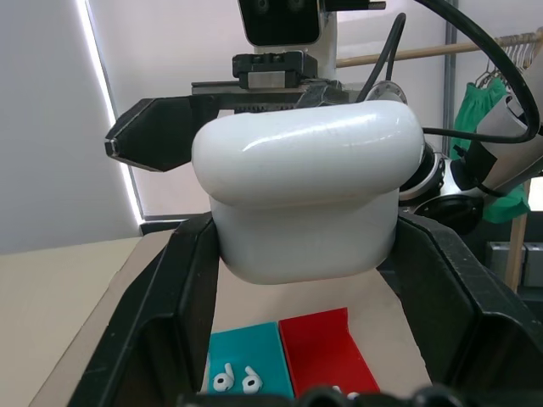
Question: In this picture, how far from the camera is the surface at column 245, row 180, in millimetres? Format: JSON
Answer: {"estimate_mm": 73}

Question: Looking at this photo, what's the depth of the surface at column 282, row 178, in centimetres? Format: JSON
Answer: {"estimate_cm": 7.3}

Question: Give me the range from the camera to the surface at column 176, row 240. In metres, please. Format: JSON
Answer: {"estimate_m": 0.080}

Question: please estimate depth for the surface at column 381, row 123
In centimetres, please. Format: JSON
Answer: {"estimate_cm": 7.3}

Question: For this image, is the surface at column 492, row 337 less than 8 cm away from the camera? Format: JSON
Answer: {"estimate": true}

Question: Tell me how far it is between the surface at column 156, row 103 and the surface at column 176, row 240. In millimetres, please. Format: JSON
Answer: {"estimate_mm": 69}

